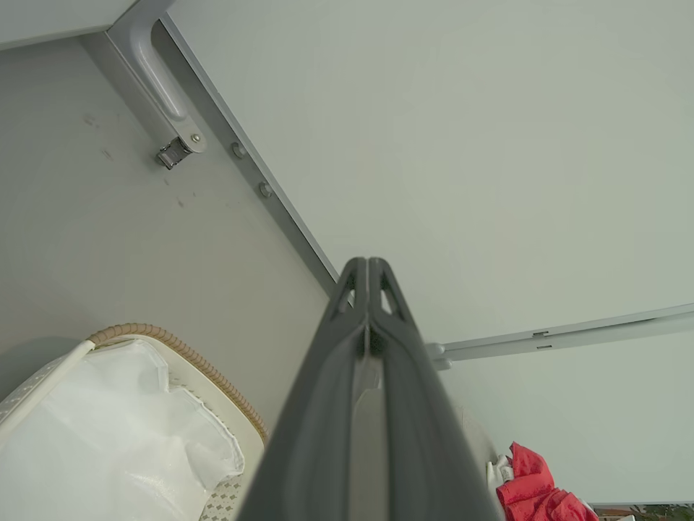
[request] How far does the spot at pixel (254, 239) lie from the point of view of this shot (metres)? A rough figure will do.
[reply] 0.76 metres
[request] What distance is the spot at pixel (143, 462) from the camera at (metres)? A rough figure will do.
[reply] 0.42 metres
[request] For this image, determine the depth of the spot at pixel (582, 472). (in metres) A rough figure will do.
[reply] 1.17 metres
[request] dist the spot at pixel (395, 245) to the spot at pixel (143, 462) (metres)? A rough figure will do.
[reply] 0.57 metres
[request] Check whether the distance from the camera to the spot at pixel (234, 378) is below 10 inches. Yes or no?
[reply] No
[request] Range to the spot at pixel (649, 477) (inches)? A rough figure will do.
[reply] 44 inches
